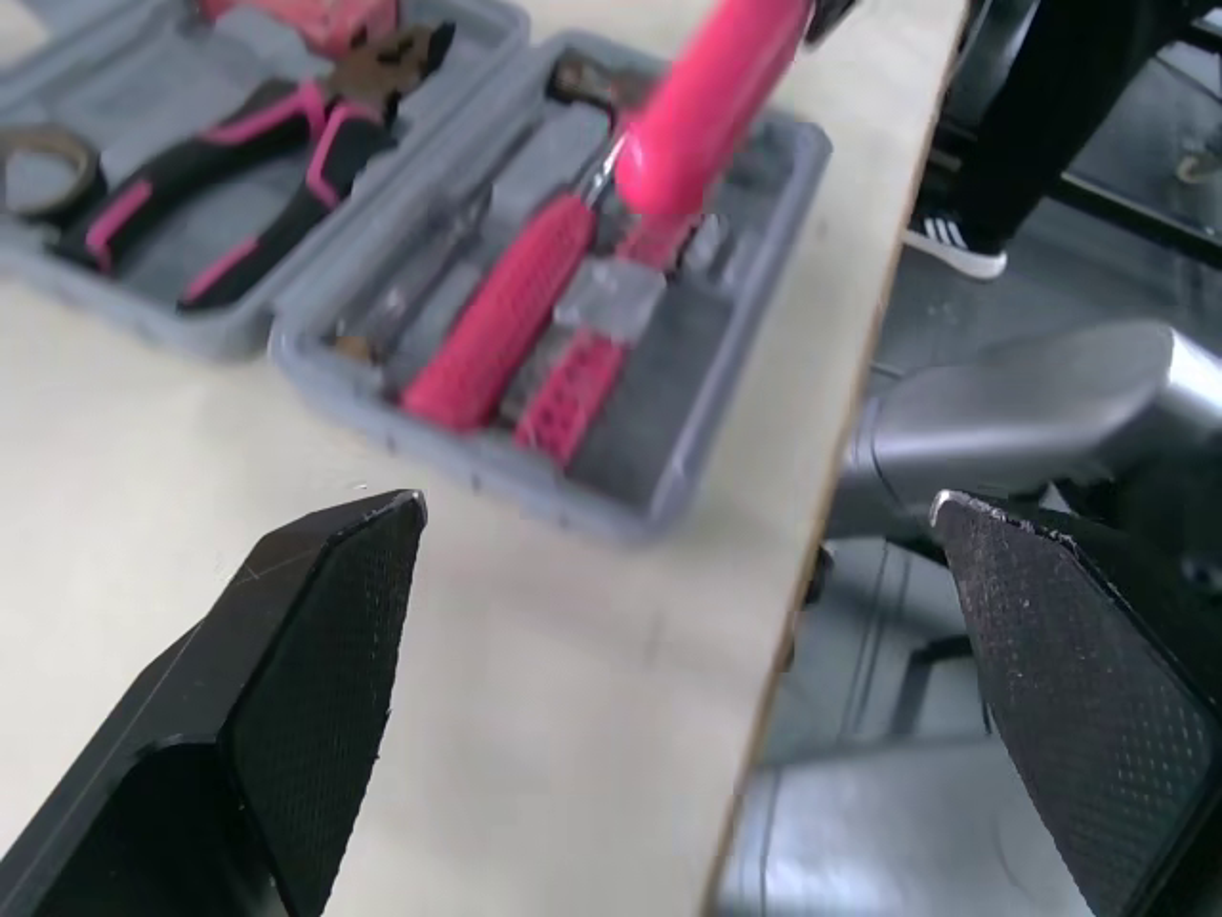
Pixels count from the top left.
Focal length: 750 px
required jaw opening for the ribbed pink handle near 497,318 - 23 mm
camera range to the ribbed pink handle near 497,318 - 219 mm
